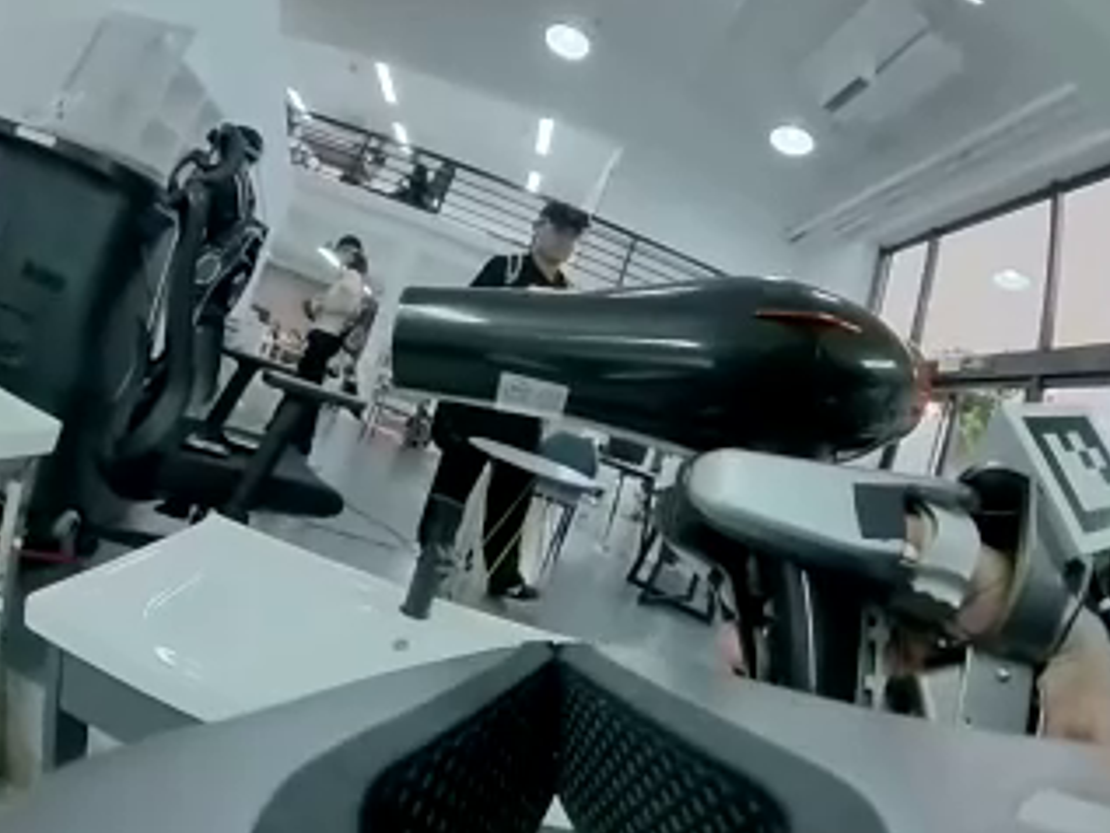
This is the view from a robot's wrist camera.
The hair dryer has a width of 0.062 m.
In camera coordinates, the sink counter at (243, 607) has a depth of 0.555 m.
The straight-line distance between the sink counter and the hair dryer at (646, 369) is 0.600 m.
In this image, the depth of the hair dryer is roughly 0.193 m.
